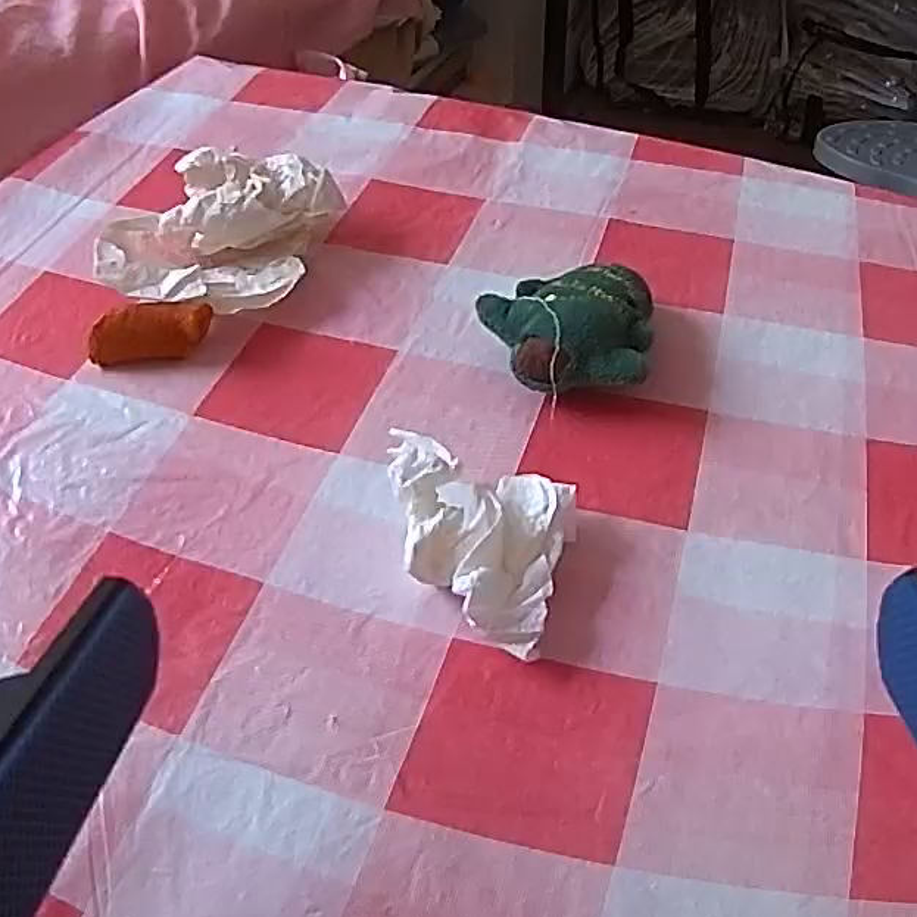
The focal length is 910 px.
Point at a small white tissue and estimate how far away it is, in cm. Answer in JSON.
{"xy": [234, 242], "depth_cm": 35.4}
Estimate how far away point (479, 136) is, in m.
0.46
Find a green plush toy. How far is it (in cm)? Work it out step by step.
Position in the image: (577, 327)
Edges: (496, 336), (649, 320)
Size in pixels = sqrt((649 - 496)^2 + (336 - 320)^2) = 154 px
Real size: about 5.3 cm
Depth = focal length * real size / size in pixels = 910 * 5.3 / 154 = 31.3 cm
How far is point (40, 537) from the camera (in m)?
0.25
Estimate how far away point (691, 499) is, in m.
0.28
